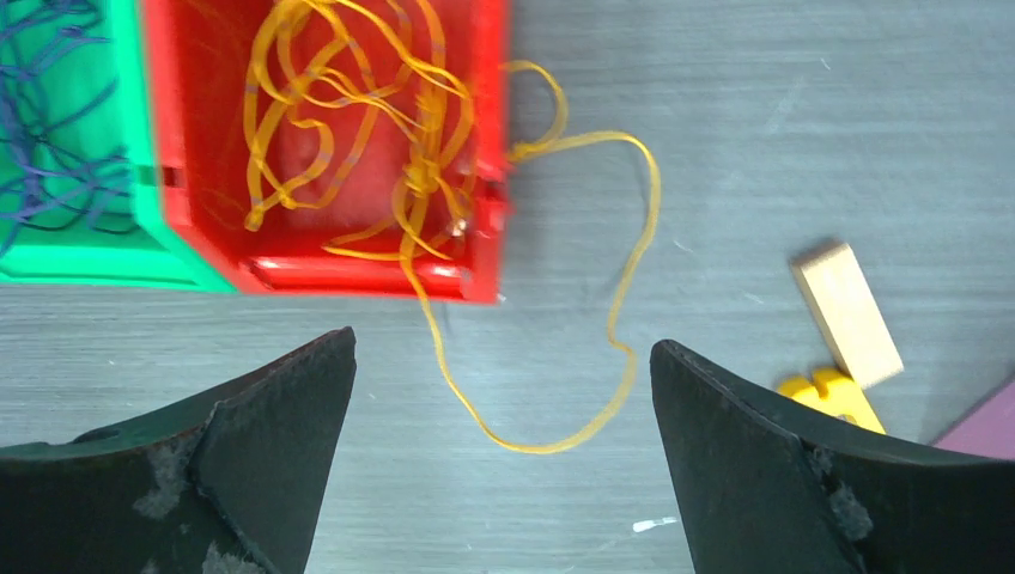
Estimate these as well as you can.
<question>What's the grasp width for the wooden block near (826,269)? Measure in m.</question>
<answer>About 0.028m, judging by the image.</answer>
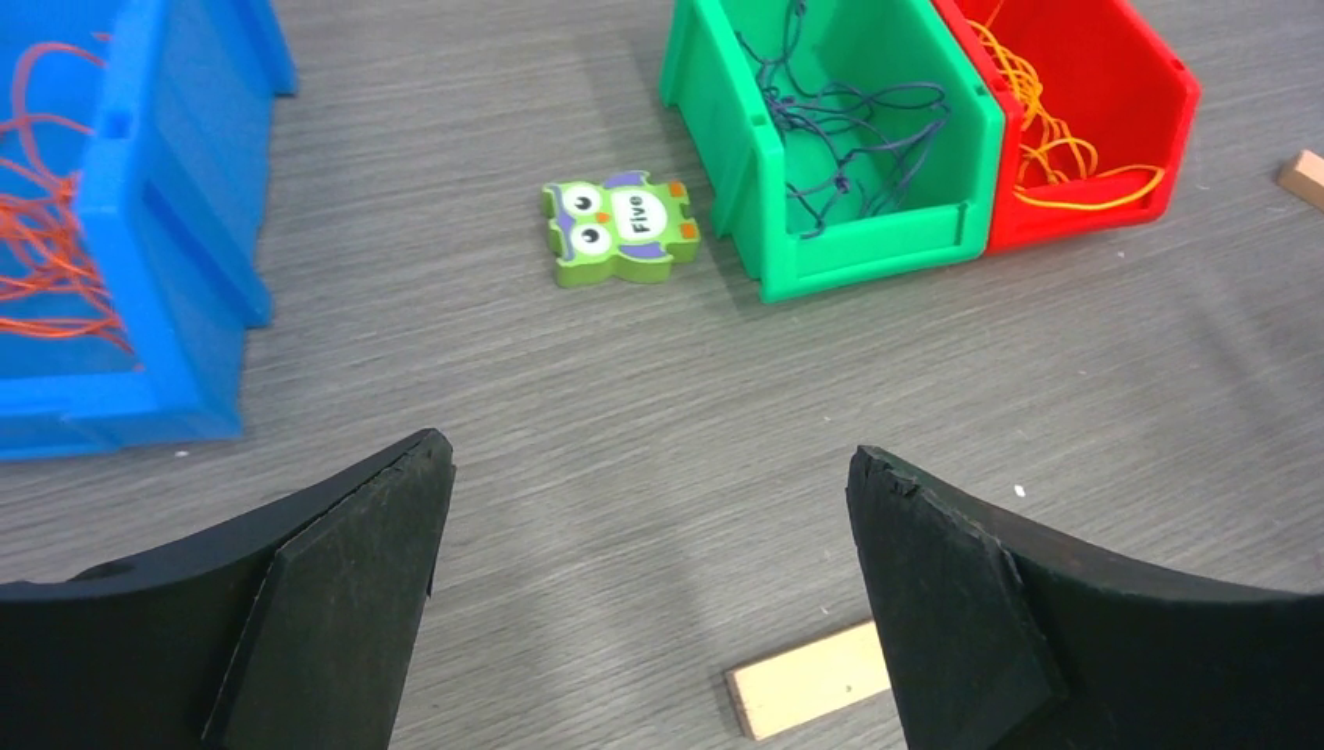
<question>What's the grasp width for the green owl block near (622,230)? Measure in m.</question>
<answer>About 0.069m, judging by the image.</answer>
